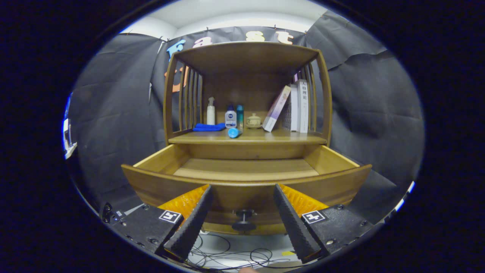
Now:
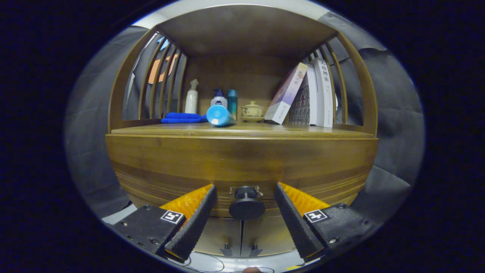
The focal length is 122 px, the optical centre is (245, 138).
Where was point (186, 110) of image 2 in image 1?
[208, 122]
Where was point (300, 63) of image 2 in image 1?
[285, 86]
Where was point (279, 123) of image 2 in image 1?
[270, 131]
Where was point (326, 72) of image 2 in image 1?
[305, 91]
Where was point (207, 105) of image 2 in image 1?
[222, 117]
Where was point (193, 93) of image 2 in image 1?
[211, 107]
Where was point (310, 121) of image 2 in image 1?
[292, 129]
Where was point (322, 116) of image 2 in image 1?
[299, 126]
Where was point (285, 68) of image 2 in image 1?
[278, 84]
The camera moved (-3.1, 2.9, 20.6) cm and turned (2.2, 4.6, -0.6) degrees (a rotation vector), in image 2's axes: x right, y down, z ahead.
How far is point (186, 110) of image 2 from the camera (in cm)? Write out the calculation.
Same point in image 1: (208, 122)
Lens distortion: too large to triangulate
Depth ≈ 40.6 cm
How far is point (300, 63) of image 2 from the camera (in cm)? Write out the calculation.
Same point in image 1: (285, 86)
Lens distortion: too large to triangulate
Depth ≈ 27.4 cm
